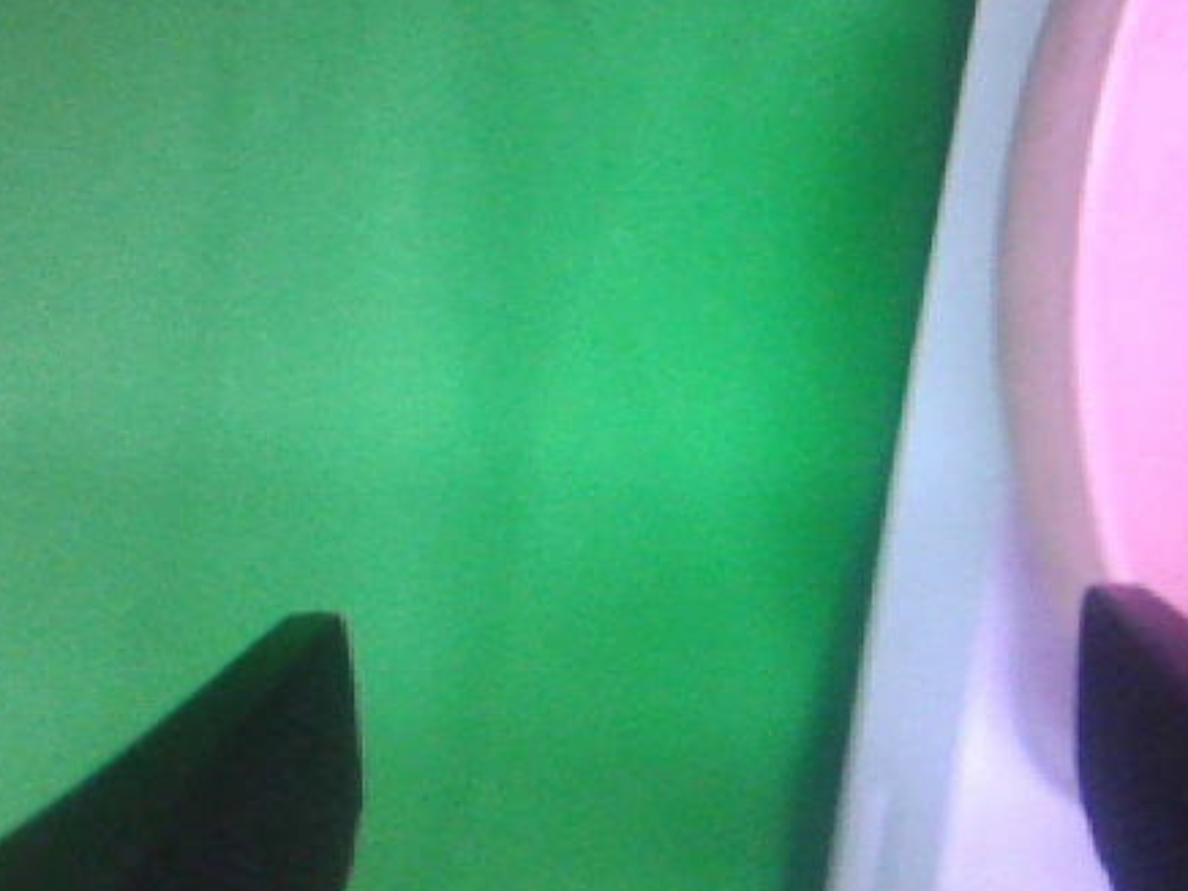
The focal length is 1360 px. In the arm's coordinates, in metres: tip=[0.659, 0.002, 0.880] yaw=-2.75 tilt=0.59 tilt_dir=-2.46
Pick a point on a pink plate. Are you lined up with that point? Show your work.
Pink plate: pixel (1153, 194)
Where the gripper would land: (308, 459)
Gap right in the picture ~ 0.118 m
Gap up in the picture ~ 0.041 m
Picture right, in the arm's axes = (cos(yaw), sin(yaw)) = (cos(-2.75), sin(-2.75)) = (-0.924, -0.382)
Picture up, in the arm's axes = (-sin(yaw), cos(yaw)) = (0.382, -0.924)
Move = gap right * picture right + gap up * picture up = 0.118 * (-0.924, -0.382) + 0.041 * (0.382, -0.924) = (-0.093, -0.083) m
Goal = tip + move = (0.659, 0.002) + (-0.093, -0.083) = (0.566, -0.081) m
Length of the move = sqrt((-0.093)**2 + (-0.083)**2) = 0.125 m
Lined up (within 0.02 m)? 0.125 >= 0.02, so no
